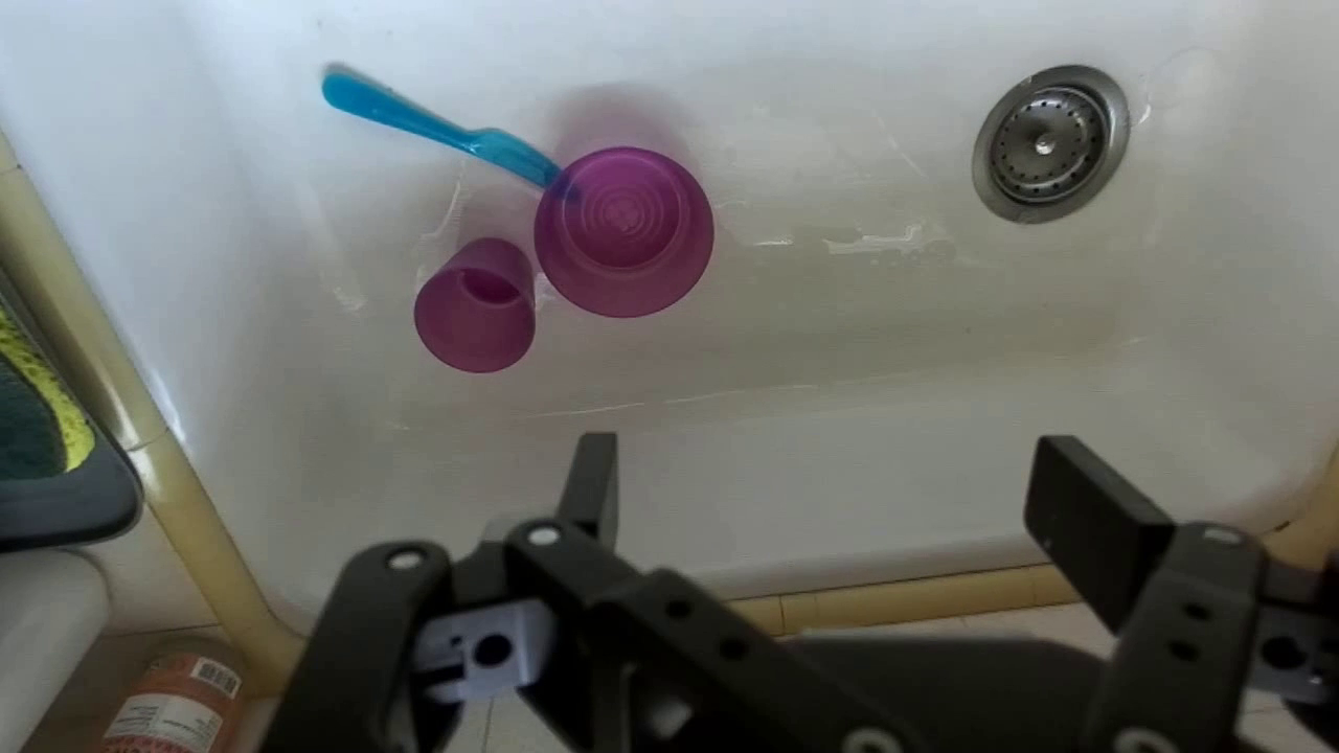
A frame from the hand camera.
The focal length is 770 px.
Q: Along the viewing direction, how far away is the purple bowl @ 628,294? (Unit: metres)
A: 0.549 metres
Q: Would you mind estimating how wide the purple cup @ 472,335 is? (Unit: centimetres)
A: 7.8 centimetres
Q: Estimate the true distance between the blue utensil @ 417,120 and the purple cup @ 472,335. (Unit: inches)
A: 5.7 inches
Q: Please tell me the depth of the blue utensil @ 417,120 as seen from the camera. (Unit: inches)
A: 19.7 inches
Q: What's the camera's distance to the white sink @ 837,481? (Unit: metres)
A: 0.581 metres
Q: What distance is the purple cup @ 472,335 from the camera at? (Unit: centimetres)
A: 52.6 centimetres
